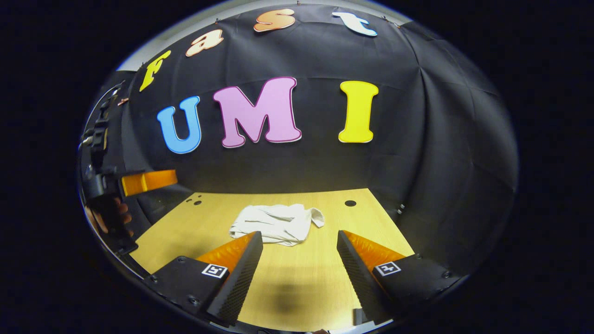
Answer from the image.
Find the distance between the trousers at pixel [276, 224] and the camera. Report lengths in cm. roughly 50.5cm
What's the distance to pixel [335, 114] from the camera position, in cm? roughly 53.7cm
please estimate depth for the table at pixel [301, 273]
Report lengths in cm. roughly 32.5cm
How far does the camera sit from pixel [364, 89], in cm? roughly 46.5cm
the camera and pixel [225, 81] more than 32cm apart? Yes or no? yes
